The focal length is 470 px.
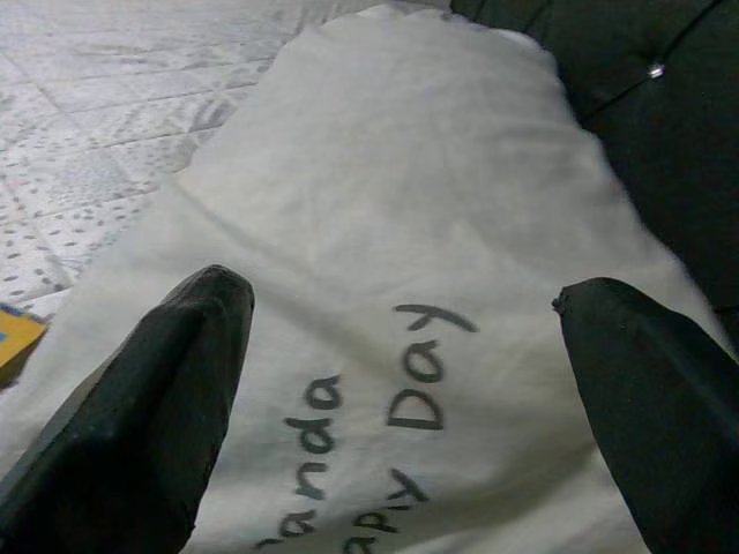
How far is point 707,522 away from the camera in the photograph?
0.062 m

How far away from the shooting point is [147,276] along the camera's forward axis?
23.2cm

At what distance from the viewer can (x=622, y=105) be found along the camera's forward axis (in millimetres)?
448

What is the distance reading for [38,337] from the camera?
0.318 metres

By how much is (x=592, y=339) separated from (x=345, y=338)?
0.401 ft

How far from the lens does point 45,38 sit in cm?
72.2

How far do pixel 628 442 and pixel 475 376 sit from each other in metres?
0.106

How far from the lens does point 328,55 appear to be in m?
0.377

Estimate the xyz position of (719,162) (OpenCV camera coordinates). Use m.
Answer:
(0.244, -0.079, 0.331)

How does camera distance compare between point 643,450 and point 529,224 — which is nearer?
point 643,450

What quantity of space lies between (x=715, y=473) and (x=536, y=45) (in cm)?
54.5

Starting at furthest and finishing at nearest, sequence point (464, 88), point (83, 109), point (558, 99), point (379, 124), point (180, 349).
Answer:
point (83, 109)
point (558, 99)
point (464, 88)
point (379, 124)
point (180, 349)

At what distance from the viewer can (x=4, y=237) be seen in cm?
39.2

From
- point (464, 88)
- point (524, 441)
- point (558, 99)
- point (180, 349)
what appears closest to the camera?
point (180, 349)

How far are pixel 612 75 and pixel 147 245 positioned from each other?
0.457 m

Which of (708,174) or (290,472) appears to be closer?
(290,472)

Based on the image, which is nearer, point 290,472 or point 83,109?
point 290,472

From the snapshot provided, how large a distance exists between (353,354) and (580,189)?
166 millimetres

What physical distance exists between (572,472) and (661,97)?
1.151 ft

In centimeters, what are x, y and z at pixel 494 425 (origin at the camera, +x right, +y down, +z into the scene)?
(4.8, 5.9, 18.4)

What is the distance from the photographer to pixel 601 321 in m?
0.087

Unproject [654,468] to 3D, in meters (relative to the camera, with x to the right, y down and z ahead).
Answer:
(0.043, 0.030, 0.072)

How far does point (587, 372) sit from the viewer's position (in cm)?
9.2
